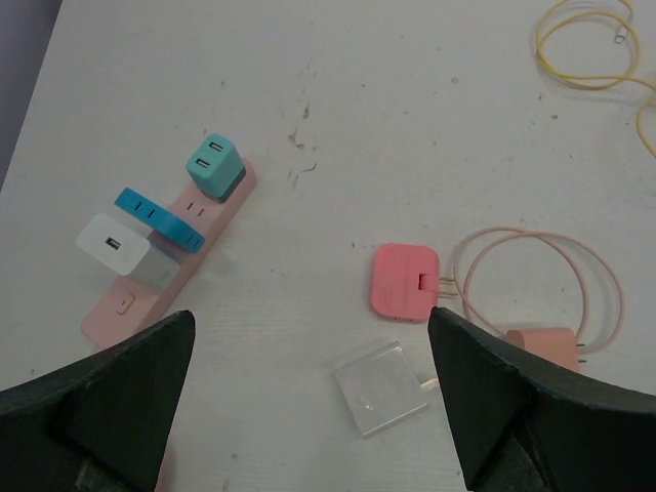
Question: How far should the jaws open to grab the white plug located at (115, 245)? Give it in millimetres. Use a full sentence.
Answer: Measured across, the white plug located at (115, 245) comes to 30 millimetres.

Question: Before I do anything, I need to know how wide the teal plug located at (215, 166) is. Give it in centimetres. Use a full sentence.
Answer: The teal plug located at (215, 166) has a width of 4.5 centimetres.

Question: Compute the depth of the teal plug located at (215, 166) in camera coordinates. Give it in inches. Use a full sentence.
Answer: In camera coordinates, the teal plug located at (215, 166) has a depth of 12.5 inches.

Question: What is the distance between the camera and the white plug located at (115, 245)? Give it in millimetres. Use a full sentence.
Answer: In camera coordinates, the white plug located at (115, 245) has a depth of 289 millimetres.

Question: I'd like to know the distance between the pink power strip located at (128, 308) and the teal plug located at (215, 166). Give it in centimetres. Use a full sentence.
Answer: The Euclidean distance from the pink power strip located at (128, 308) to the teal plug located at (215, 166) measures 13.7 centimetres.

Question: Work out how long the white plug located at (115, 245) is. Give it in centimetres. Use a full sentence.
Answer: The length of the white plug located at (115, 245) is about 7.2 centimetres.

